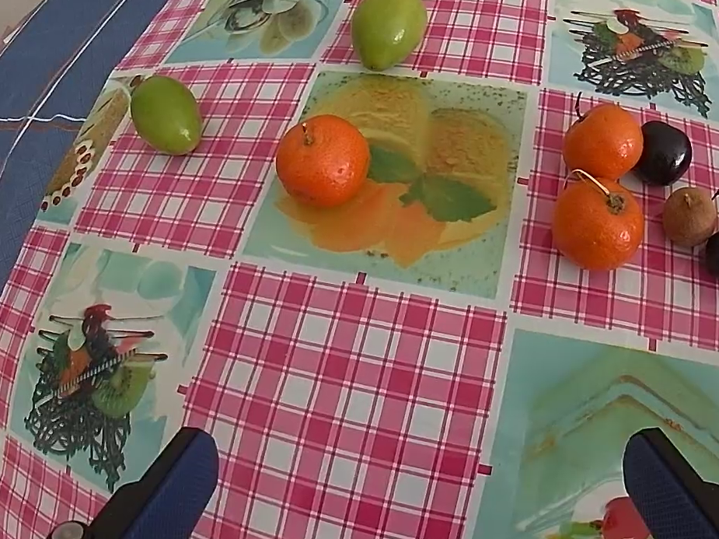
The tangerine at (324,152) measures 4.0 centimetres across.
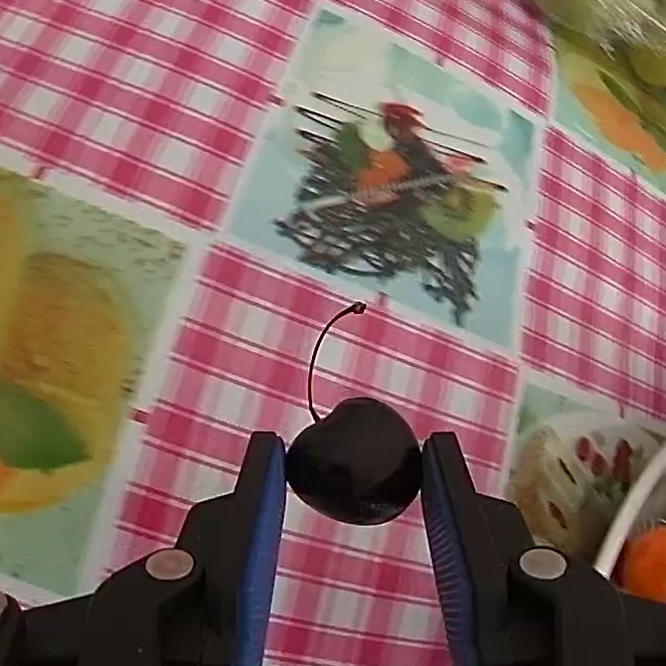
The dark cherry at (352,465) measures 2.6 centimetres across.
